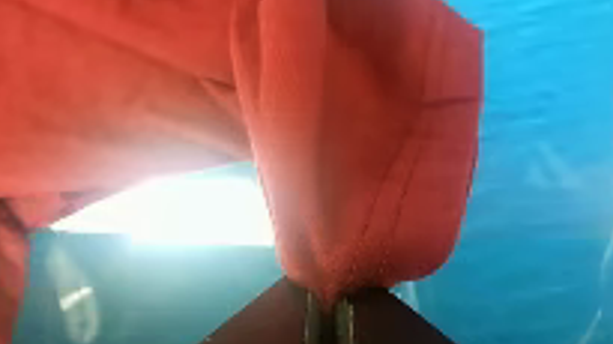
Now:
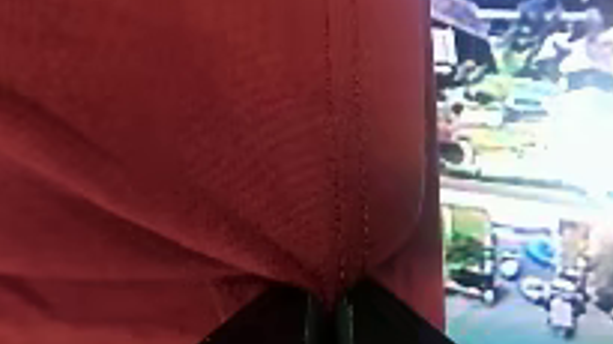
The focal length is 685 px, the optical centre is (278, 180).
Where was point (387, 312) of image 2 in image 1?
on the gripper
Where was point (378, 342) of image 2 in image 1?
on the gripper
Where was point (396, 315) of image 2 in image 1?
on the gripper
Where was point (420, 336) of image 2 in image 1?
on the gripper
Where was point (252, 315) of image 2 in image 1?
on the gripper
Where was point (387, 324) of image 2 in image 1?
on the gripper
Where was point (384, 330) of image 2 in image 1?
on the gripper
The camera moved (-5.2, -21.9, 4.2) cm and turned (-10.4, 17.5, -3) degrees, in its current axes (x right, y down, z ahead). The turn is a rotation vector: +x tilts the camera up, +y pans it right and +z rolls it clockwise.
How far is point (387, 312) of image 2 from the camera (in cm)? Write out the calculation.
In image 1: it moves with the camera, so can't triangulate
Depth ~ 13.2 cm
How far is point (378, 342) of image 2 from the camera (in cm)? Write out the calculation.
In image 1: it moves with the camera, so can't triangulate
Depth ~ 12.0 cm
